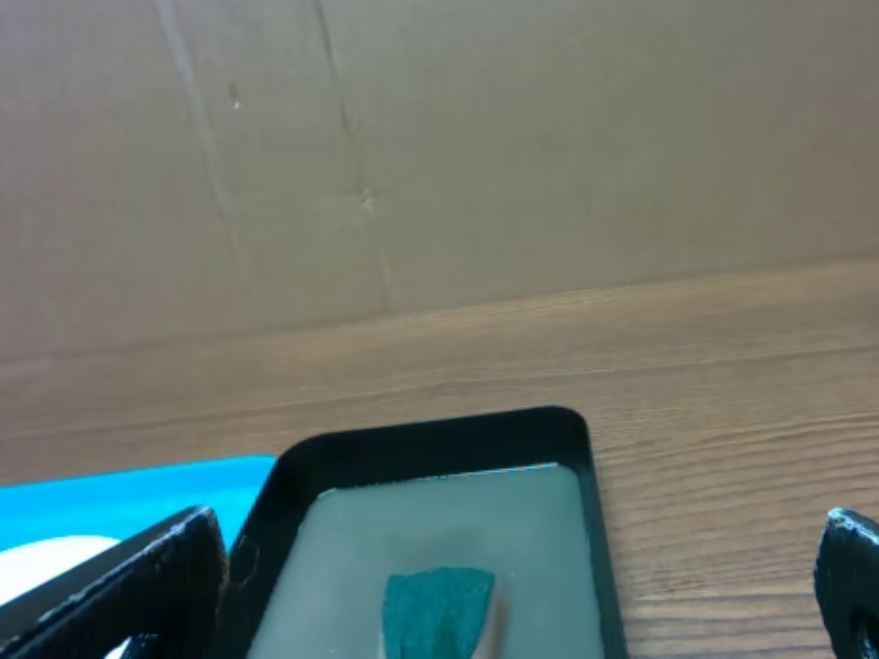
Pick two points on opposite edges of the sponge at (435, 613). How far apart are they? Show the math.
Real span ≈ 4.7 cm
Endpoints: (382, 613), (489, 613)
Span in the image = 489 - 382 = 107 px
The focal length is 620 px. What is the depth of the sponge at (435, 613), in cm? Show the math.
Distance from the camera = focal length * real span / span in the image = 620 * 4.7 / 107 = 27.2 cm
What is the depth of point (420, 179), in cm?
59.7
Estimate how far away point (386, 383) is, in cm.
52.0
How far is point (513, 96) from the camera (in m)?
0.565
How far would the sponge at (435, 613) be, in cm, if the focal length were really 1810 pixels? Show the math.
Distance from the camera = focal length * real span / span in the image = 1810 * 4.7 / 107 = 79.5 cm
